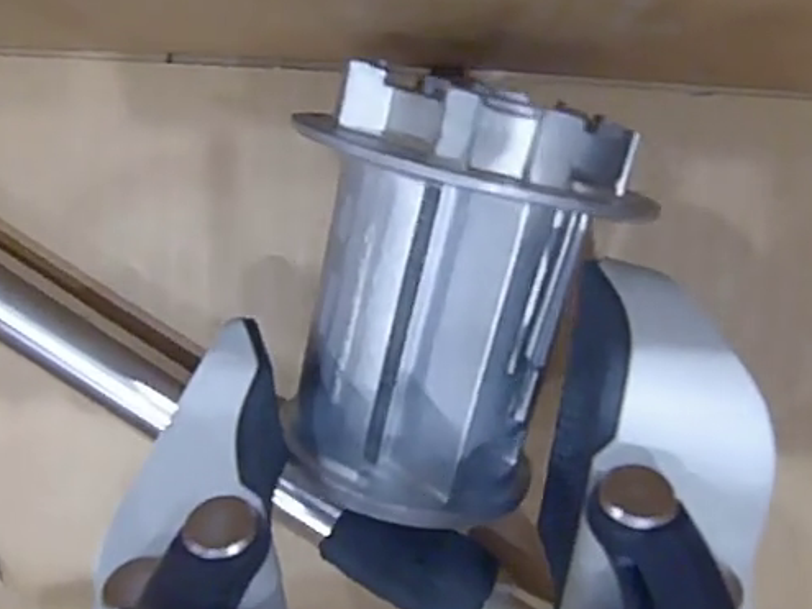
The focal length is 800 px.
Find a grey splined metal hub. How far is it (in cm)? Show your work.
Pixel: (450, 289)
Edge pixels: (371, 520), (496, 90)
Size in pixels = √((496 − 371)² + (520 − 90)²) = 448 px
Physical size ≈ 6.5 cm
Distance from the camera = focal length × physical size / size in pixels = 800 × 6.5 / 448 = 11.6 cm
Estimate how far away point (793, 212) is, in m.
0.15
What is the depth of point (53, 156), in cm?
15.8
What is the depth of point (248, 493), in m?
0.10
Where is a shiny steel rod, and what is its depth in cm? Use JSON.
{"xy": [30, 289], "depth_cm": 15.4}
